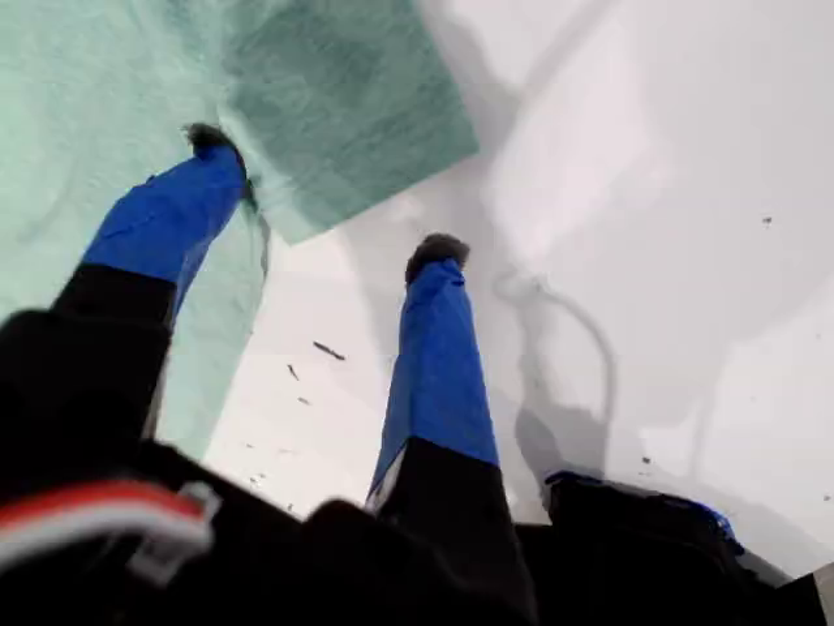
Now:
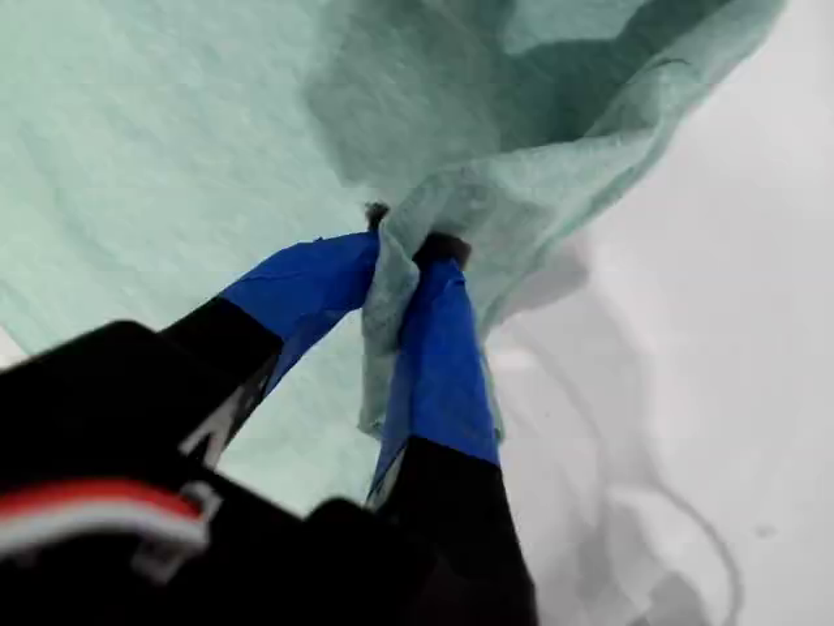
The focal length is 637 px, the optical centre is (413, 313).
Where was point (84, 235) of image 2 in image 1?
out of view
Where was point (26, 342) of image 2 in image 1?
out of view
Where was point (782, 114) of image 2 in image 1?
out of view
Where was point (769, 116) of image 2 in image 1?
out of view
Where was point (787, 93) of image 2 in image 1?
out of view
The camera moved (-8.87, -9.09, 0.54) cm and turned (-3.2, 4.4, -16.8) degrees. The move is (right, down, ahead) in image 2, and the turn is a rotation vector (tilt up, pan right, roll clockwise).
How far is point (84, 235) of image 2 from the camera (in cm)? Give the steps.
Match in image 1: out of view, so can't triangulate
Depth ≈ 30.9 cm
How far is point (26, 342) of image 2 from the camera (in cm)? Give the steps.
Match in image 1: out of view, so can't triangulate
Depth ≈ 36.7 cm
